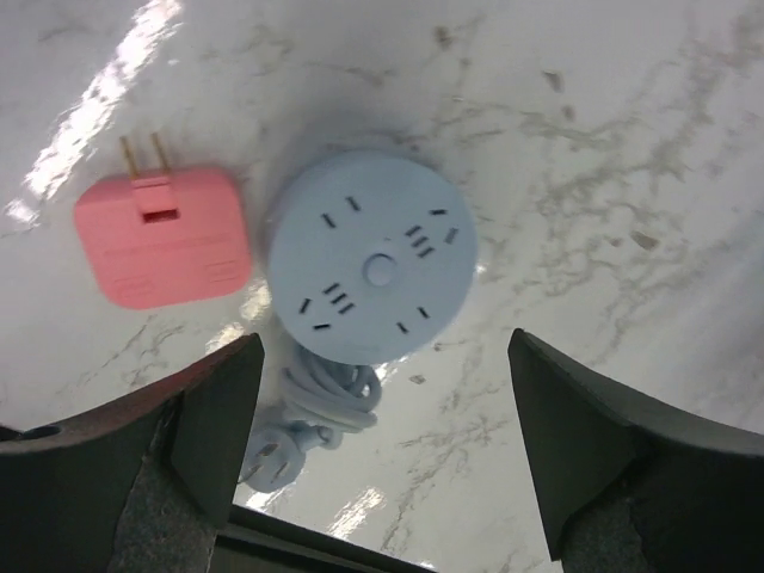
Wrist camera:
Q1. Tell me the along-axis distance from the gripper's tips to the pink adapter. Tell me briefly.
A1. Looks like 0.062 m.

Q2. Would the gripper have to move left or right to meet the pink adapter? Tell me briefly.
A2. It's left for the pink adapter.

